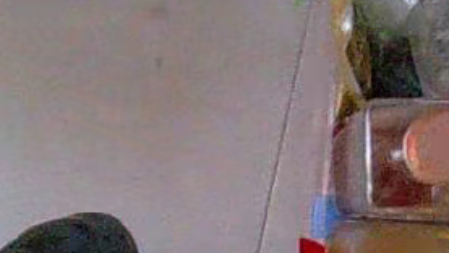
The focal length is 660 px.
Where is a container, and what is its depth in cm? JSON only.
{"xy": [404, 154], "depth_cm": 35.1}
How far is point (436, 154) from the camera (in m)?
0.349
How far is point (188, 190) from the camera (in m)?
0.654
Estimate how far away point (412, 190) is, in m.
0.359
